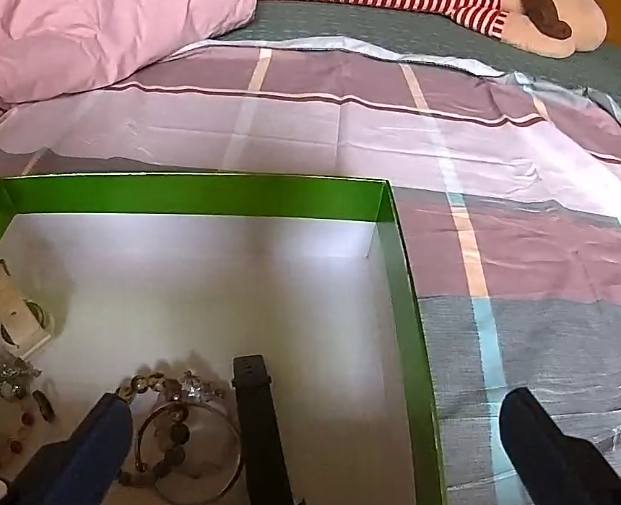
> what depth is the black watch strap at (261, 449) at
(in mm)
189 mm.
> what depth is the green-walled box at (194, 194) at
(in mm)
280 mm.
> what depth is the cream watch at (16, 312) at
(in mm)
211 mm.
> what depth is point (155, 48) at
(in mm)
522 mm.
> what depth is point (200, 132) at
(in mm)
437 mm.
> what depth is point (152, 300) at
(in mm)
288 mm.
